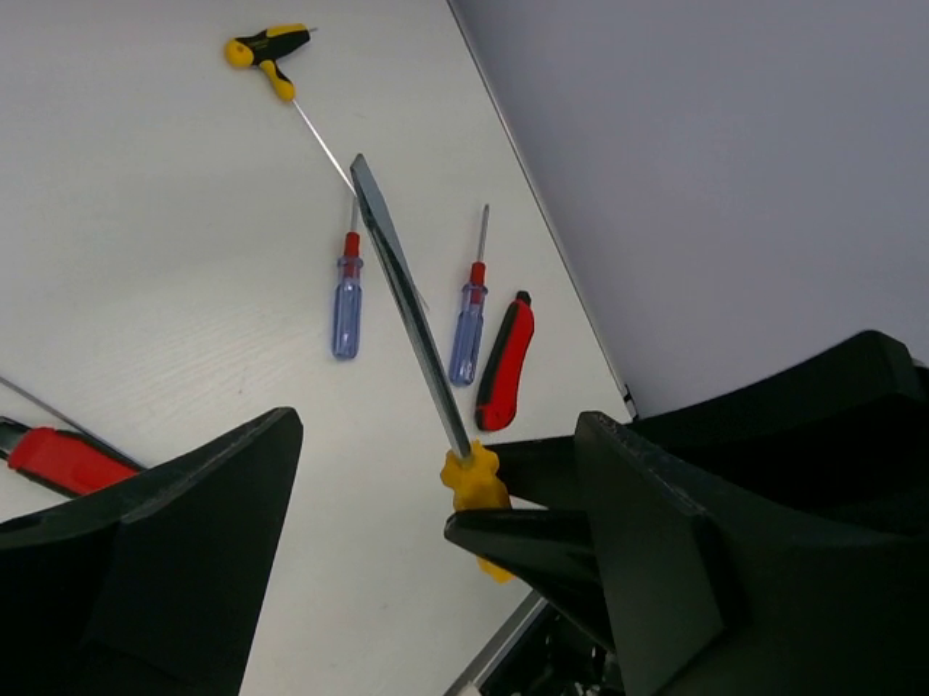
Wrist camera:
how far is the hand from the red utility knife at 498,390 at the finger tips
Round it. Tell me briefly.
Close to 37 centimeters.

